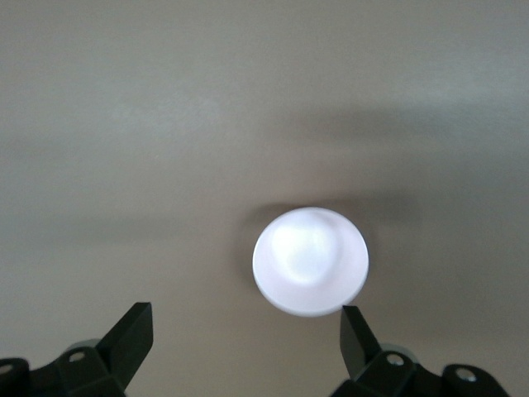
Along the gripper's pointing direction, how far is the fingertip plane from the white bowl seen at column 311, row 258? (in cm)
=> 20.7 cm more.
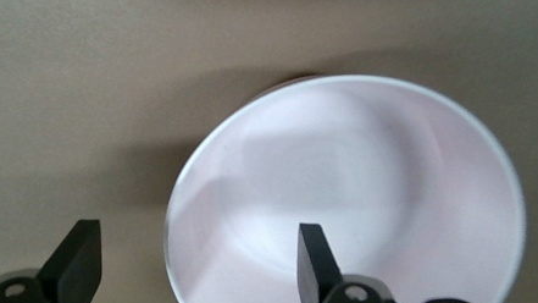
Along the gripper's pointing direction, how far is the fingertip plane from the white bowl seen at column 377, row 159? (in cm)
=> 3.0 cm more.
